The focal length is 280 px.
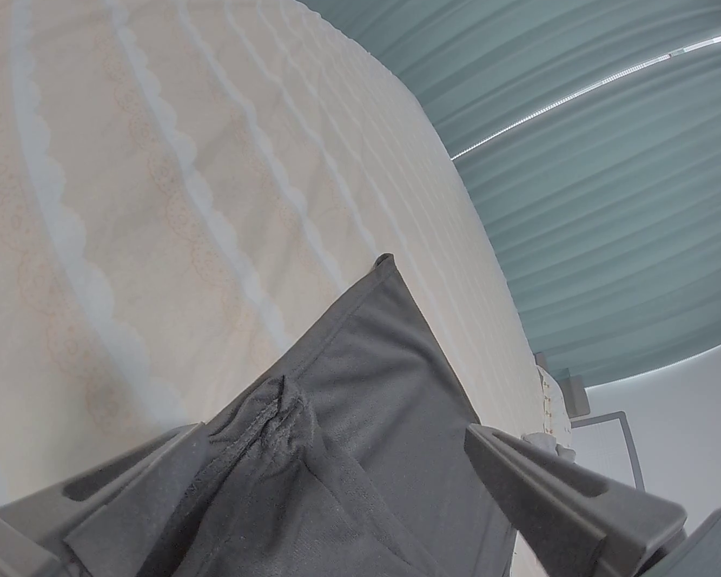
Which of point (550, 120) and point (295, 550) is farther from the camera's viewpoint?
point (550, 120)

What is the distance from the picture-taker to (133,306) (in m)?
0.097

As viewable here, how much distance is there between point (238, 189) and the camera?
0.539 feet

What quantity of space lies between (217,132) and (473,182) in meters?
1.564

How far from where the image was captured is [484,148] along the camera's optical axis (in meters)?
1.370

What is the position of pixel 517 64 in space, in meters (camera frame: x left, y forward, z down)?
(-0.833, 1.117, -1.147)

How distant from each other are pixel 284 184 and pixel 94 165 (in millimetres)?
130

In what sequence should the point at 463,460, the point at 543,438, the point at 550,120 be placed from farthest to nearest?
the point at 550,120, the point at 543,438, the point at 463,460

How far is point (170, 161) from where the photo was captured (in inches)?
5.00

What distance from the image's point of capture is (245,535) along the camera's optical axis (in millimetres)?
86

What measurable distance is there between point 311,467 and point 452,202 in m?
0.748

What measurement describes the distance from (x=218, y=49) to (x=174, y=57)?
61 mm

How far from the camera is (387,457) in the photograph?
184 mm

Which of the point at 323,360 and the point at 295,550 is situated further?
the point at 323,360

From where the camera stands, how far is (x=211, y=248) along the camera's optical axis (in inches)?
5.40

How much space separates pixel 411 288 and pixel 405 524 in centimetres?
23.3

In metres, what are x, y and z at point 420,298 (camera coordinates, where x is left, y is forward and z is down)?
(-0.072, 0.335, 0.012)

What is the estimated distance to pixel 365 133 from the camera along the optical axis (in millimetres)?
387

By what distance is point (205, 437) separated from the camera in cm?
9.5

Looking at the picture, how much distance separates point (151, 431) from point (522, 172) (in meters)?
1.702

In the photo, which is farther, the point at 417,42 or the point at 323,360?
the point at 417,42

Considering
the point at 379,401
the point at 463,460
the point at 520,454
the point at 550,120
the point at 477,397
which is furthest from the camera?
the point at 550,120

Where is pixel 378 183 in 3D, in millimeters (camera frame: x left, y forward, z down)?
(-25, 349, -135)
